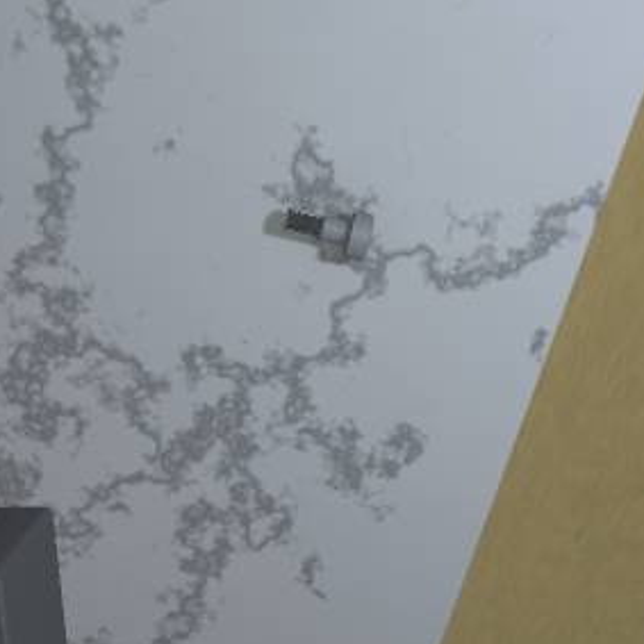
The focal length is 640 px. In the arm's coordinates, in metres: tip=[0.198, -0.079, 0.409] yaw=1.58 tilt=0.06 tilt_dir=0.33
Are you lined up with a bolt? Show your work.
Bolt: pixel (335, 230)
Going straight down, the gripper lands at: (342, 200)
Gap right in the picture ≈ -0.005 m
Gap up in the picture ≈ -0.015 m
Picture right, in the arm's axes = (cos(yaw), sin(yaw)) = (cos(1.58), sin(1.58)) = (-0.009, 1.000)
Picture up, in the arm's axes = (-sin(yaw), cos(yaw)) = (-1.000, -0.009)
Move = gap right × picture right + gap up × picture up = -0.005 × (-0.009, 1.000) + (-0.015) × (-1.000, -0.009) = (0.015, -0.005) m
Target = tip + move = (0.198, -0.079) + (0.015, -0.005) = (0.213, -0.084) m
Length of the move = √(0.015² + (-0.005)²) = 0.016 m
Lined up (within 0.02 m)? 0.016 < 0.02, so yes
